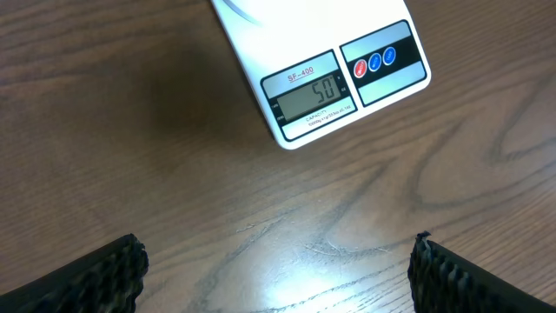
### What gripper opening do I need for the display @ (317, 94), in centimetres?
1.9 centimetres

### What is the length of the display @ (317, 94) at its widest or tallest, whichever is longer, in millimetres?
50 millimetres

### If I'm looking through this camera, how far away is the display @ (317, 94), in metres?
0.231 metres

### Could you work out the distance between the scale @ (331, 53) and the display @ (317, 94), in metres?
0.036 metres

